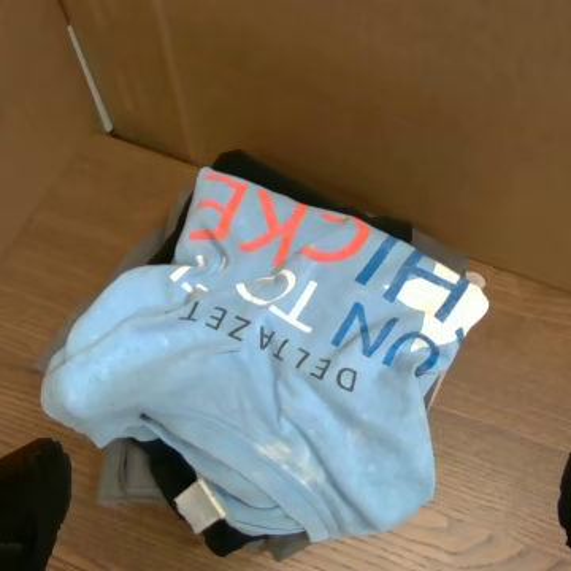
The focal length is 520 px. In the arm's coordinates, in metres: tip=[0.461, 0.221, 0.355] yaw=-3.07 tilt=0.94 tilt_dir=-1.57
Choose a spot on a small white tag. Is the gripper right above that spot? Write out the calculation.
Small white tag: pixel (199, 506)
Going straight down, the gripper lands at: (273, 526)
Offset right in the picture ~ -0.048 m
Offset up in the picture ~ 0.011 m
Picture right, in the arm's axes = (cos(yaw), sin(yaw)) = (cos(-3.07), sin(-3.07)) = (-0.997, -0.072)
Picture up, in the arm's axes = (-sin(yaw), cos(yaw)) = (0.072, -0.997)
Move = offset right * picture right + offset up * picture up = -0.048 * (-0.997, -0.072) + 0.011 * (0.072, -0.997) = (0.049, -0.008) m
Goal = tip + move = (0.461, 0.221) + (0.049, -0.008) = (0.510, 0.213) m
Distance to move = sqrt(0.049**2 + (-0.008)**2) = 0.050 m
Lined up (within 0.02 m)? 0.050 >= 0.02, so no
